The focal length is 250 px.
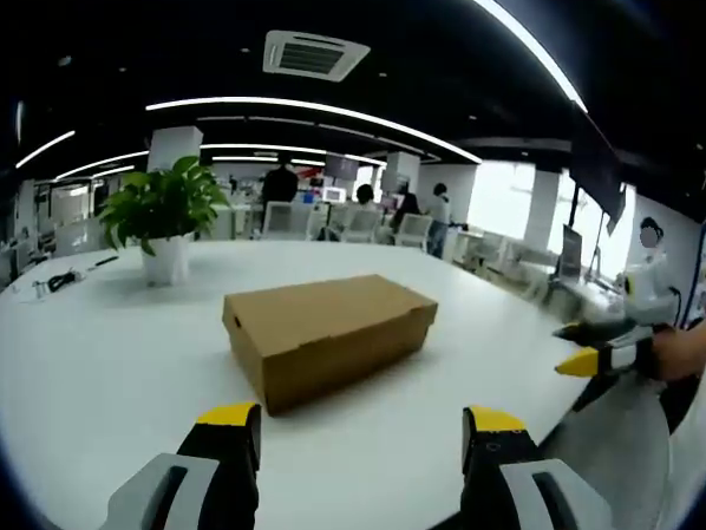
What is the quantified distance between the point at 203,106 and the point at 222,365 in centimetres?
508.4

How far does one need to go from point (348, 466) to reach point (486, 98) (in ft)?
12.54

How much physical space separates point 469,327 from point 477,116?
3993mm

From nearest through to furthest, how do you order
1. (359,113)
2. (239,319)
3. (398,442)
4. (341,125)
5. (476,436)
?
(476,436), (398,442), (239,319), (359,113), (341,125)

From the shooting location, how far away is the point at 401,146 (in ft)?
18.05

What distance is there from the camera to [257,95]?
309.9 cm

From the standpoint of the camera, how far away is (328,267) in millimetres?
835

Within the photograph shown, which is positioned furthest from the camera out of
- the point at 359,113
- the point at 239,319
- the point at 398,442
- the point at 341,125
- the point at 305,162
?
the point at 305,162

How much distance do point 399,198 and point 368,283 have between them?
11.523 feet

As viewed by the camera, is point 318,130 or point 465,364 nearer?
point 465,364

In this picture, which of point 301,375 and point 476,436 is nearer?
point 476,436

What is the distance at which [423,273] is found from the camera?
0.94 meters

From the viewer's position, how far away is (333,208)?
11.095 feet

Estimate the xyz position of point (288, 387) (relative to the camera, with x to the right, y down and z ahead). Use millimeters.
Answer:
(-72, 132, 244)

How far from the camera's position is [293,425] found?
0.760 feet

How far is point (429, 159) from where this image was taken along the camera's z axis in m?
5.93

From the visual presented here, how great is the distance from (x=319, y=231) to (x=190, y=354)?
298.7 centimetres

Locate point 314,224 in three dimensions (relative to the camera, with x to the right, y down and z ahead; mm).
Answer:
(-494, -521, 3186)

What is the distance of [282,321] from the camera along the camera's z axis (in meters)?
0.28

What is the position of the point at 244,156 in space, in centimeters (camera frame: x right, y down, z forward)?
(-261.2, -268.9, 528.5)

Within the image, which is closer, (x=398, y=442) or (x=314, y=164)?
(x=398, y=442)

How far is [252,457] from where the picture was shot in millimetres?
68

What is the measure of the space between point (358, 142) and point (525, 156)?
392.1 centimetres
